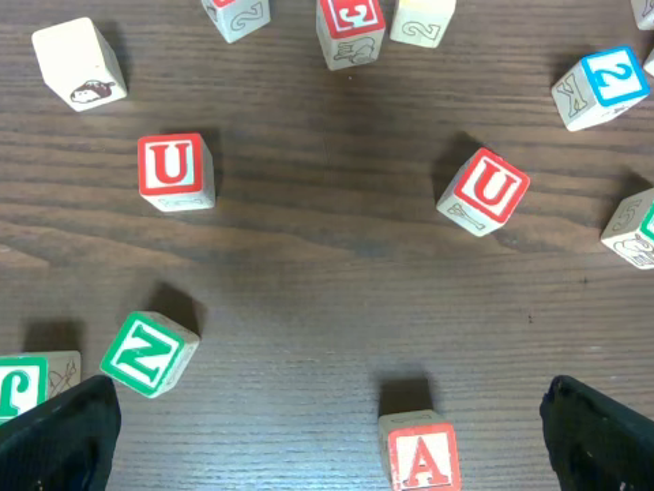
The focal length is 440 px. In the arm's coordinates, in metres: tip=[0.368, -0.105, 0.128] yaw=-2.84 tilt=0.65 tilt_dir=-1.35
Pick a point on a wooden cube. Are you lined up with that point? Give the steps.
Wooden cube: at (176, 161)
Going straight down, the gripper lands at: (307, 362)
Error right in the picture ≈ -0.065 m
Error up in the picture ≈ 0.095 m
Picture right, in the arm's axes = (cos(yaw), sin(yaw)) = (cos(-2.84), sin(-2.84)) = (-0.955, -0.297)
Picture up, in the arm's axes = (-sin(yaw), cos(yaw)) = (0.297, -0.955)
Move = error right · picture right + error up · picture up = -0.065 · (-0.955, -0.297) + 0.095 · (0.297, -0.955) = (0.090, -0.071) m
New position = tip + move = (0.368, -0.105) + (0.090, -0.071) = (0.458, -0.176) m
Length of the move = √(0.090² + (-0.071)²) = 0.115 m
Lined up (within 0.02 m)? 0.115 ≥ 0.02, so no
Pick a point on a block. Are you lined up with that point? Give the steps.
Block: at (651, 233)
Going straight down, the gripper lands at: (307, 362)
Error right in the picture ≈ 0.168 m
Error up in the picture ≈ 0.064 m
Picture right, in the arm's axes = (cos(yaw), sin(yaw)) = (cos(-2.84), sin(-2.84)) = (-0.955, -0.297)
Picture up, in the arm's axes = (-sin(yaw), cos(yaw)) = (0.297, -0.955)
Move = error right · picture right + error up · picture up = 0.168 · (-0.955, -0.297) + 0.064 · (0.297, -0.955) = (-0.141, -0.111) m
New position = tip + move = (0.368, -0.105) + (-0.141, -0.111) = (0.227, -0.216) m
Length of the move = √((-0.141)² + (-0.111)²) = 0.179 m
Lined up (within 0.02 m)? 0.179 ≥ 0.02, so no
